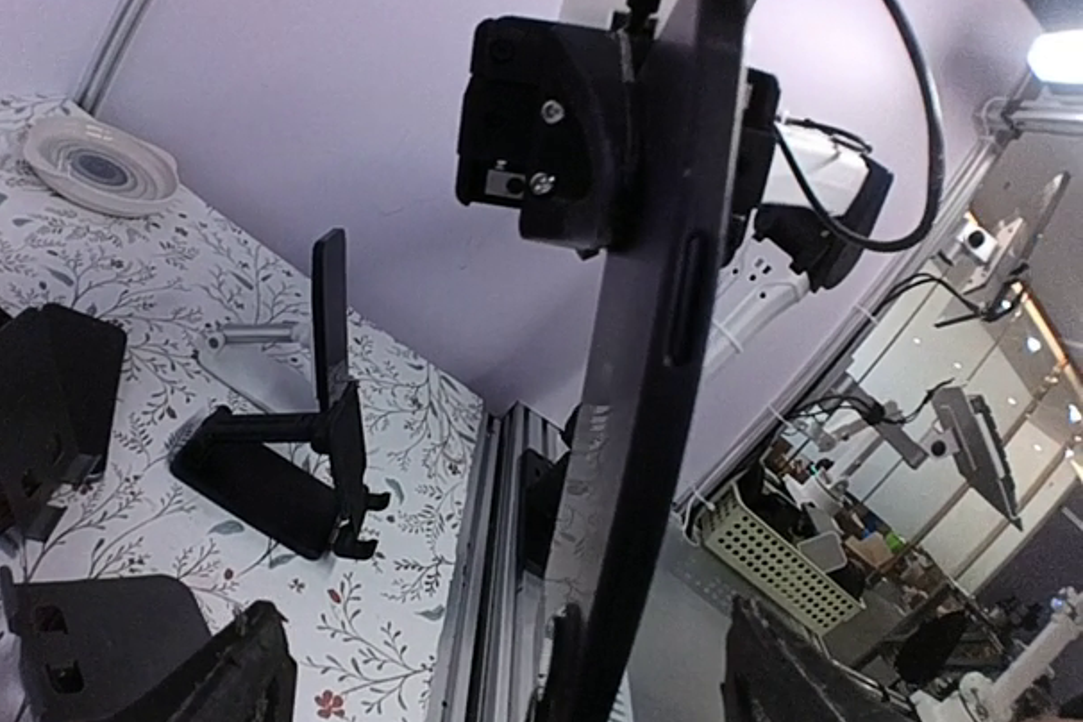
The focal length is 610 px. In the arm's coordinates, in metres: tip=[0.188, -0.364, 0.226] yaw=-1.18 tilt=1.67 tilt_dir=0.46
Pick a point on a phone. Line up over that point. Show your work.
Phone: at (654, 354)
Spot straight below the gripper: (507, 637)
Gap right in the picture: about -0.014 m, ignoring height (the point only appears right of the landing spot because of the viewpoint)
Gap up in the picture: about 0.000 m
Picture right, in the arm's axes = (cos(yaw), sin(yaw)) = (cos(-1.18), sin(-1.18)) = (0.381, -0.925)
Picture up, in the arm's axes = (-sin(yaw), cos(yaw)) = (0.925, 0.381)
Move = gap right * picture right + gap up * picture up = -0.014 * (0.381, -0.925) + 0.000 * (0.925, 0.381) = (-0.005, 0.013) m
New position = tip + move = (0.188, -0.364) + (-0.005, 0.013) = (0.183, -0.351) m
Distance to move = sqrt((-0.005)^2 + 0.013^2) = 0.014 m
Lined up already (within 0.02 m)? 0.014 < 0.02, so yes
